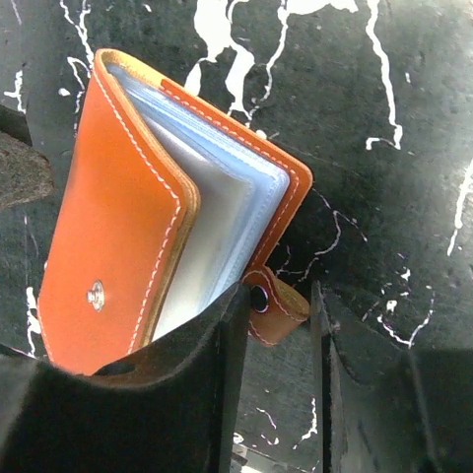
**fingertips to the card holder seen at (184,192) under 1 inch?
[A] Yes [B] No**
[B] No

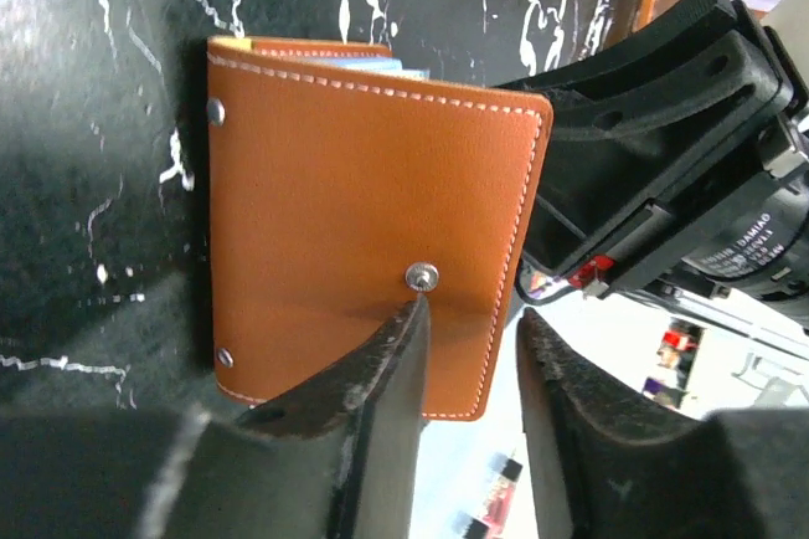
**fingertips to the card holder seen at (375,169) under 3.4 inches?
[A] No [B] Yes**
[B] Yes

